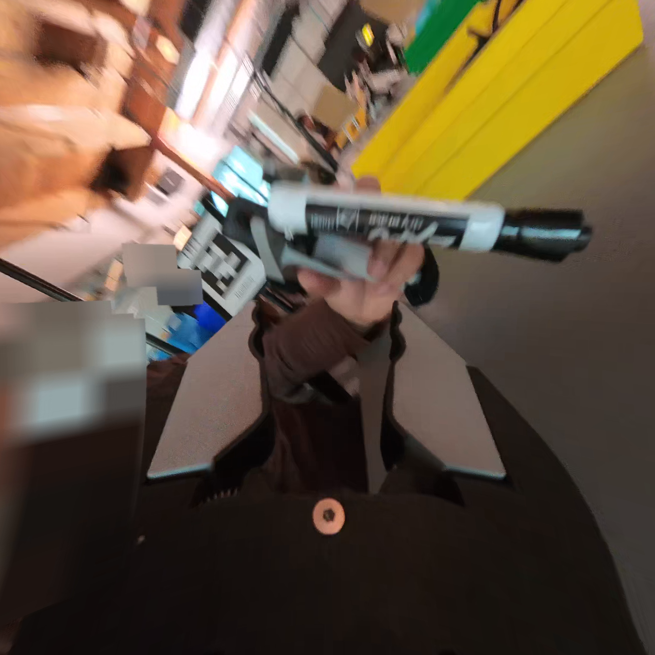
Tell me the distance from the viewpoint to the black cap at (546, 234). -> approximately 9.5 centimeters
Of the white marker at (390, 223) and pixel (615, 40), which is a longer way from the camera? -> pixel (615, 40)
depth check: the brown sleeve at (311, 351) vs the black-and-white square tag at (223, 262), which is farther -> the black-and-white square tag
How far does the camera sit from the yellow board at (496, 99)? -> approximately 26.6 centimeters
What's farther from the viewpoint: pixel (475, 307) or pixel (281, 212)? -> pixel (475, 307)
